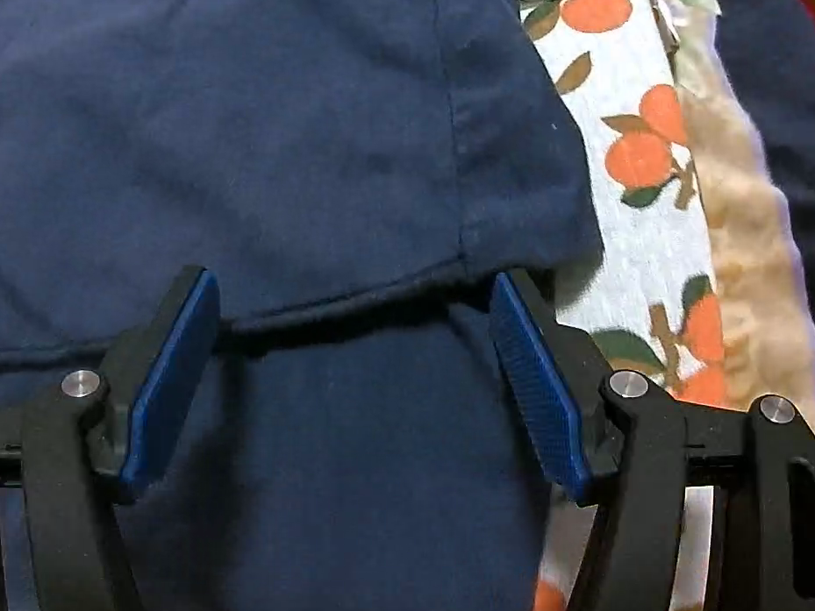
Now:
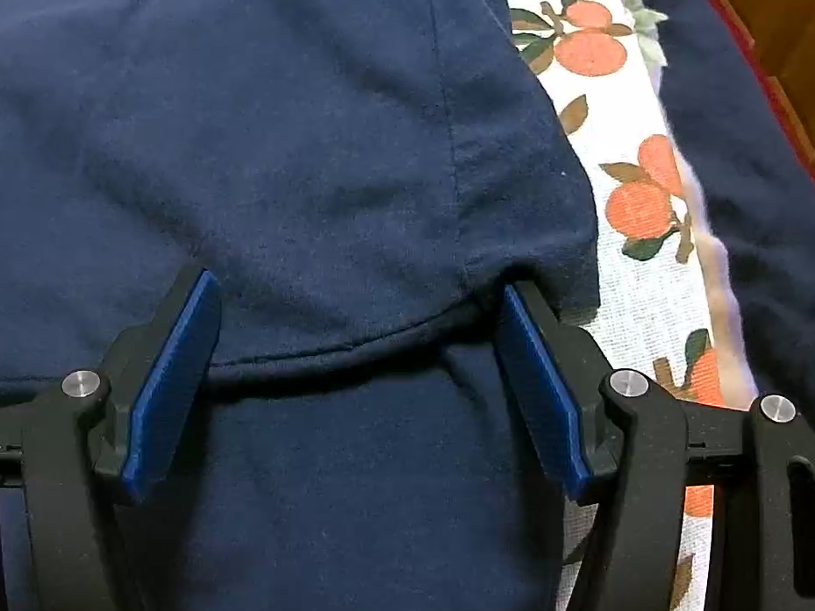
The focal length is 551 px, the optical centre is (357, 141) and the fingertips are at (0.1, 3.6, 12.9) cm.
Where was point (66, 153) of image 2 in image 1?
[119, 146]
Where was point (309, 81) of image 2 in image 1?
[324, 61]
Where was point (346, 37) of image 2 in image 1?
[358, 18]
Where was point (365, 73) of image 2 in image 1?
[374, 49]
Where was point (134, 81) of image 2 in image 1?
[174, 76]
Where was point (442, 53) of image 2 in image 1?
[441, 23]
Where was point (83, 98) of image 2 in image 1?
[132, 96]
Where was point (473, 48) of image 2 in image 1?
[468, 16]
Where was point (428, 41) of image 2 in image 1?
[430, 14]
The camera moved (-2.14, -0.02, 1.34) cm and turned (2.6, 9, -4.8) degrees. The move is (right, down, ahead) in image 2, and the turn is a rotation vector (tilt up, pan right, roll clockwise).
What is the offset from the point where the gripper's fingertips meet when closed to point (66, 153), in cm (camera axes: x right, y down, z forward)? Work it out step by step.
In image 1: (119, 146)
Lens distortion: too large to triangulate
Estimated depth ≈ 13.5 cm
Right of the camera ≈ -7.9 cm
Down from the camera ≈ 0.3 cm
From the fingertips = (right, down, depth) - fingertips = (-7.9, 0.3, 13.5) - (0.1, 3.6, 12.9) = (-8.0, -3.3, 0.6) cm
Would the fingertips close on that exact spot? no
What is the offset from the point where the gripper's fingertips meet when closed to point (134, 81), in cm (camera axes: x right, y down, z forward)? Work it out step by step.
In image 1: (174, 76)
Lens distortion: too large to triangulate
Estimated depth ≈ 14.5 cm
Right of the camera ≈ -6.3 cm
Down from the camera ≈ -1.7 cm
From the fingertips = (right, down, depth) - fingertips = (-6.3, -1.7, 14.5) - (0.1, 3.6, 12.9) = (-6.4, -5.3, 1.6) cm
Would the fingertips close on that exact spot? no
